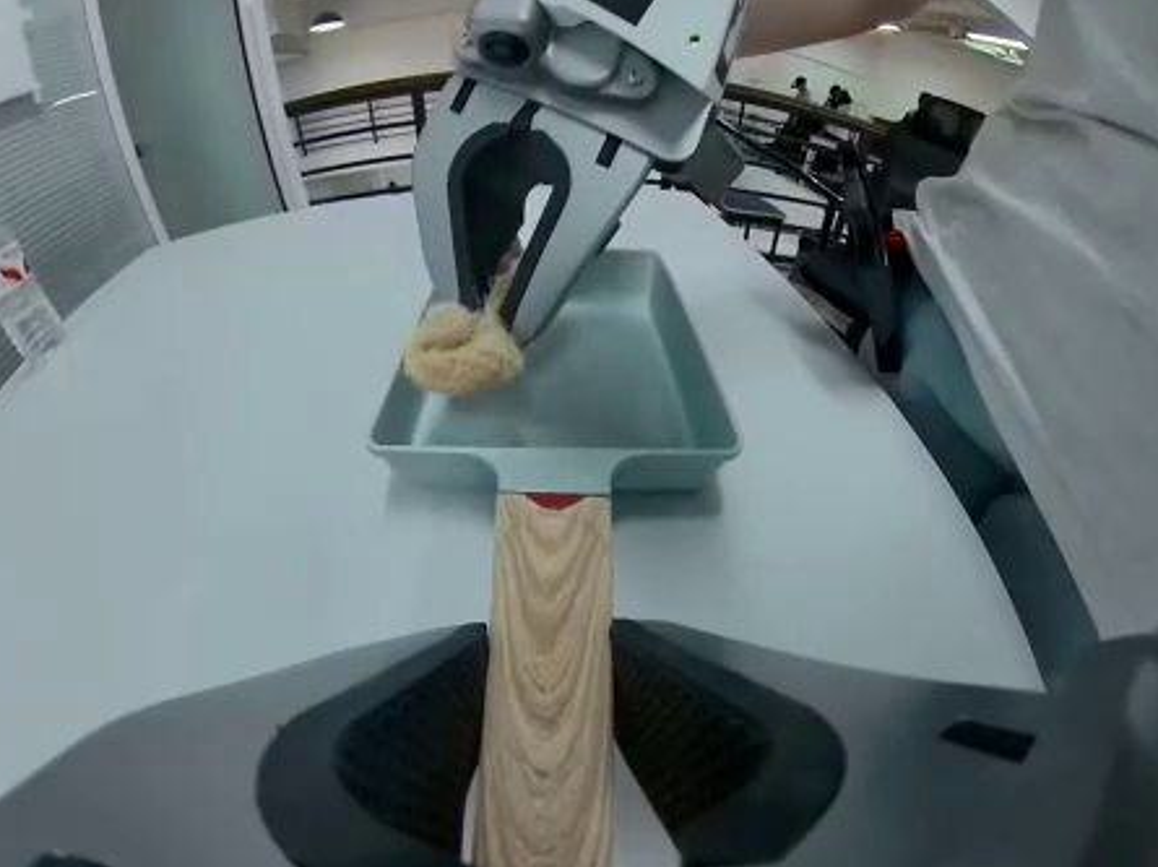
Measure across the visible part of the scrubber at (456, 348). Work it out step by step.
Physical size ~ 4.5 cm
Endpoints: (403, 365), (510, 333)
Size in pixels = sqrt((510 - 403)**2 + (365 - 333)**2) = 112 px
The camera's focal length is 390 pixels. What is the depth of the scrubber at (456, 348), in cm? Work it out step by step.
Depth = focal length * physical size / size in pixels = 390 * 4.5 / 112 = 15.7 cm
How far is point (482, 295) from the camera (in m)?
0.17
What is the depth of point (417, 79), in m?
1.50
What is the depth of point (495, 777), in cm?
8.0
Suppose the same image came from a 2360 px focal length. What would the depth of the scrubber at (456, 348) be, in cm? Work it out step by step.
Depth = focal length * physical size / size in pixels = 2360 * 4.5 / 112 = 94.8 cm
